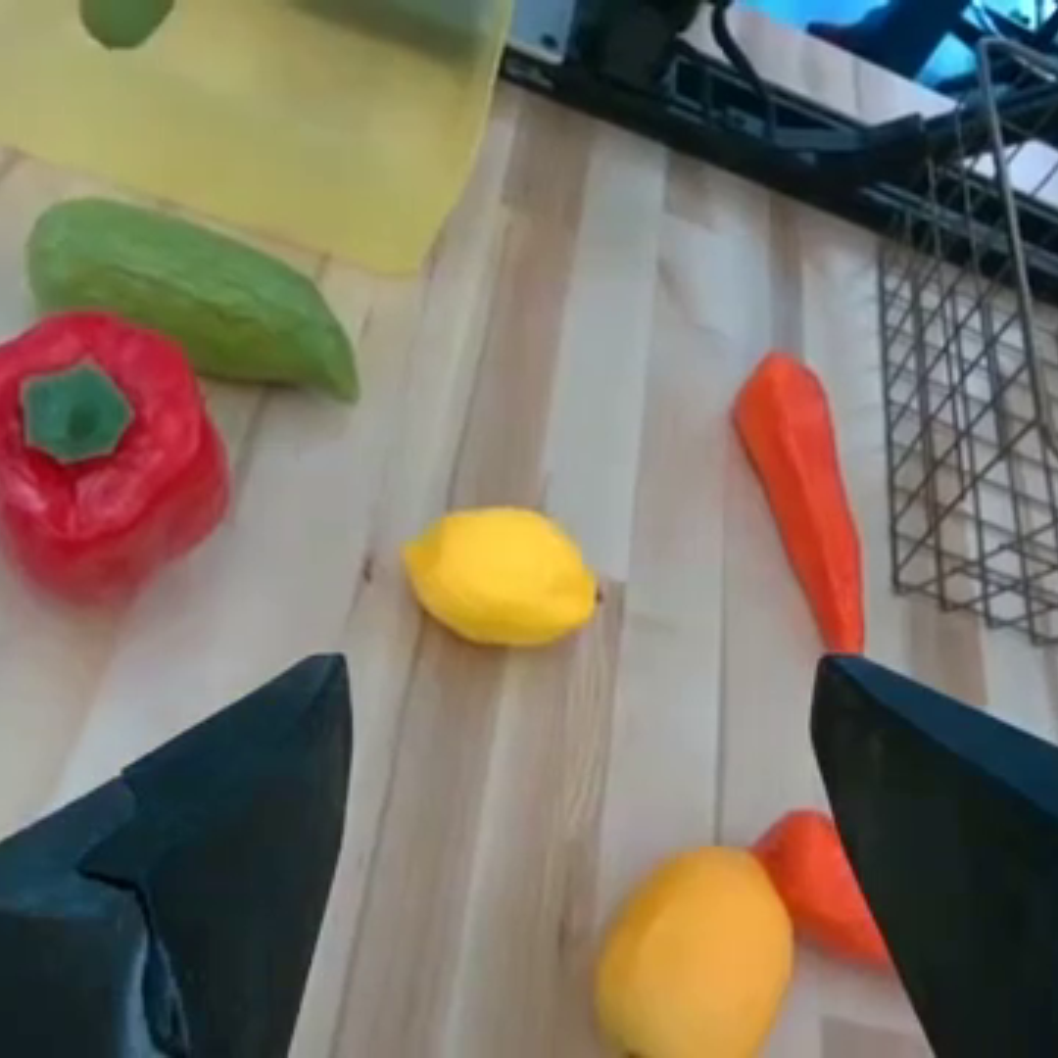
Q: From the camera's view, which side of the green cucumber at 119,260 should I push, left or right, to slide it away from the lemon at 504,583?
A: right
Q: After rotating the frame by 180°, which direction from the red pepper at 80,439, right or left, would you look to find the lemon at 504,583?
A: left
